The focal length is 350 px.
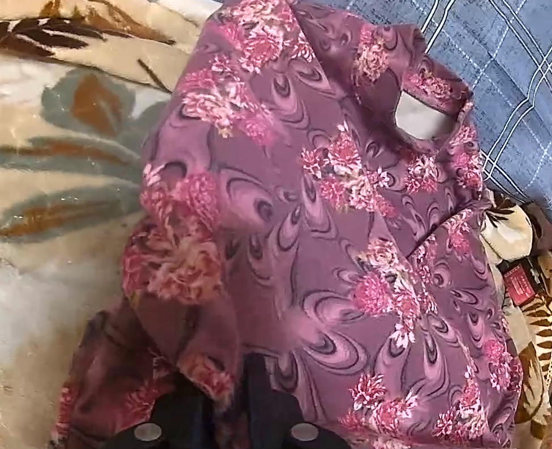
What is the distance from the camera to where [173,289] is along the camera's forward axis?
95mm

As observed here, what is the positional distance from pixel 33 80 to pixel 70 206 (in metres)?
0.083

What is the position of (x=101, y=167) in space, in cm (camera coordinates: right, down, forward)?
(-7.4, -2.7, 13.7)

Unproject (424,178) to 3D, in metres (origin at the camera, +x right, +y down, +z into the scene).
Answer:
(0.128, -0.042, 0.280)

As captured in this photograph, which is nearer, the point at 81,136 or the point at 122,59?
the point at 81,136

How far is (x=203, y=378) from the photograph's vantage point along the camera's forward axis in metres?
0.085

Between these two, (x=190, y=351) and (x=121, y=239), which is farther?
(x=121, y=239)

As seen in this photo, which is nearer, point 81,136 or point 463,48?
point 81,136

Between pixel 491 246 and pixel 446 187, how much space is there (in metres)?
0.155

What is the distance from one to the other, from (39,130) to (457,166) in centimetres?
32.1

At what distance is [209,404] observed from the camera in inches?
3.22

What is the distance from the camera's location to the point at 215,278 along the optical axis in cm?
9.7

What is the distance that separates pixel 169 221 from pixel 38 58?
5.61 inches

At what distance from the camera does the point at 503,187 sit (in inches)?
15.18

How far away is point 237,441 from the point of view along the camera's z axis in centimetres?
8.1

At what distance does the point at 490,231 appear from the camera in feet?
1.215

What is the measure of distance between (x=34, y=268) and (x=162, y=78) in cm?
13.5

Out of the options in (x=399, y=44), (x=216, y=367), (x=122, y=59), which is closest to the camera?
(x=216, y=367)

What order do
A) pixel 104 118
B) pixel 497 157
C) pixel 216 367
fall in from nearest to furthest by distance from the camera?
pixel 216 367, pixel 104 118, pixel 497 157

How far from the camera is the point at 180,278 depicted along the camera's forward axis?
0.316 feet

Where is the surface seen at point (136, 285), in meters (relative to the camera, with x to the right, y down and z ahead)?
(-0.041, 0.017, 0.095)

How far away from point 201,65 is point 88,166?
0.214ft

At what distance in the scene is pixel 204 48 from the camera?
0.147m
